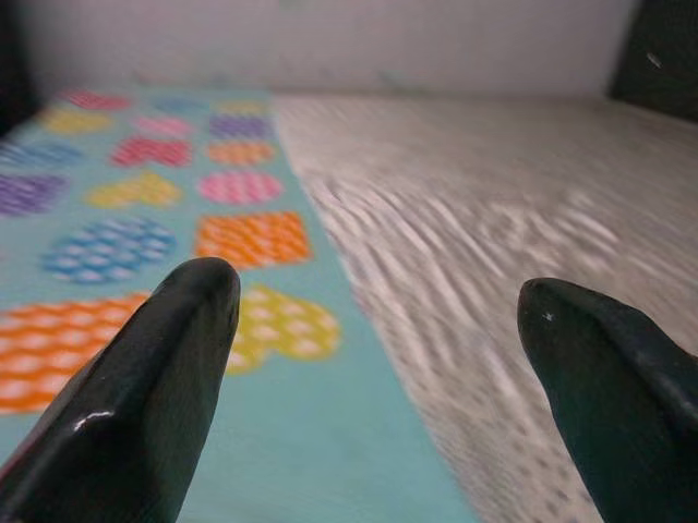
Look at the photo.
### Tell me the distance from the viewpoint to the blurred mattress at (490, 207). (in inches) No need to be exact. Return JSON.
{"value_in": 27}

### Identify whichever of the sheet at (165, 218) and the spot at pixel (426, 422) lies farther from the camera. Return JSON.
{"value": "sheet at (165, 218)"}

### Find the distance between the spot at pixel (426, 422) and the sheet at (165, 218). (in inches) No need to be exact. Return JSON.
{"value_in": 17}

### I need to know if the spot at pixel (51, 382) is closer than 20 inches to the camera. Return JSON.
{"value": true}

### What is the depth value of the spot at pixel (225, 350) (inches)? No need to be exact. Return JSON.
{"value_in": 4}

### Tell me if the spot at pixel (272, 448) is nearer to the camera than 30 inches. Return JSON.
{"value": true}

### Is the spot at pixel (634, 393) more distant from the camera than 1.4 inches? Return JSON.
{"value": true}

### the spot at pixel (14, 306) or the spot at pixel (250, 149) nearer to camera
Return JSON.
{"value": "spot at pixel (14, 306)"}

